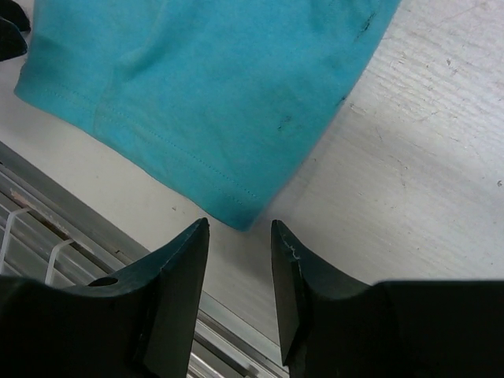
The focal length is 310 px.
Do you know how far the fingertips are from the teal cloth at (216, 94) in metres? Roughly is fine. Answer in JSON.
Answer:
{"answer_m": 0.07}
